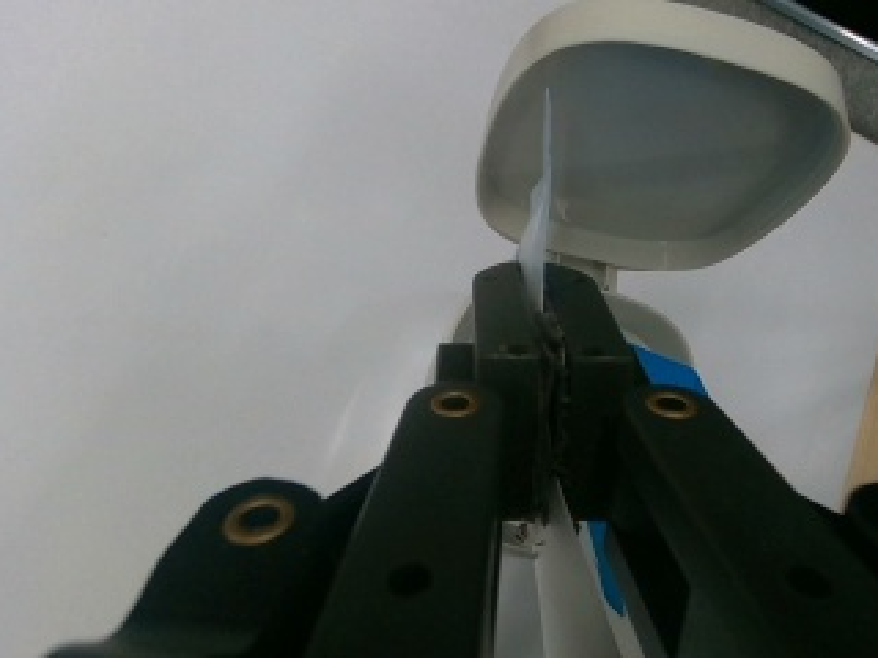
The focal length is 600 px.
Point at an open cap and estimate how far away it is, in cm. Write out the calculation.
Location: (673, 152)
Edges: (495, 98), (828, 181)
Size in the image = √((828 − 495)² + (181 − 98)²) = 343 px
Physical size ≈ 7.3 cm
Depth = focal length × physical size / size in the image = 600 × 7.3 / 343 = 12.8 cm
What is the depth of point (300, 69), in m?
0.302
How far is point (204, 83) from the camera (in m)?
0.289
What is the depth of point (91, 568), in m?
0.217
